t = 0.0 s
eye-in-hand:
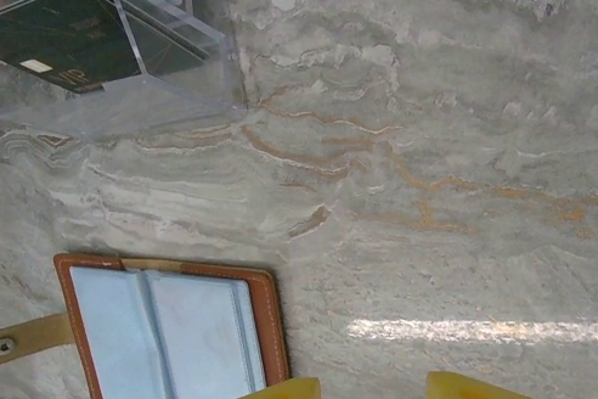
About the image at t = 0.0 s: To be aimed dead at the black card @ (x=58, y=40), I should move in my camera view up.
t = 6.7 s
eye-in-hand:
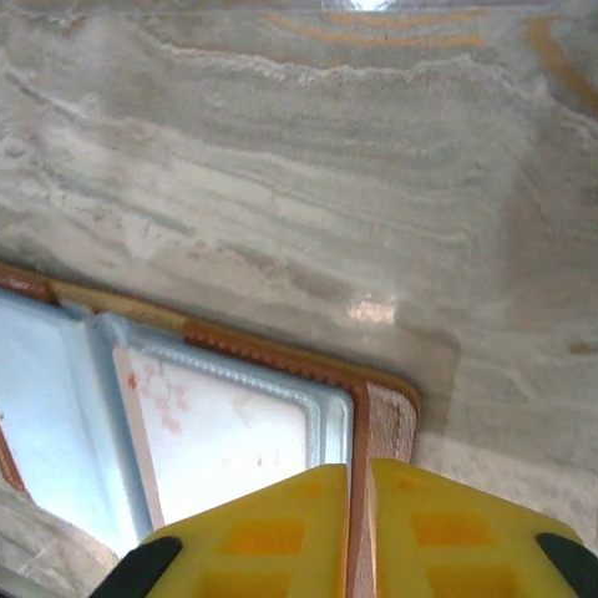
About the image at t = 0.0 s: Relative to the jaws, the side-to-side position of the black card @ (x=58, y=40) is 4.8 inches to the left.
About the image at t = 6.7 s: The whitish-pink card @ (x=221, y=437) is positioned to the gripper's left.
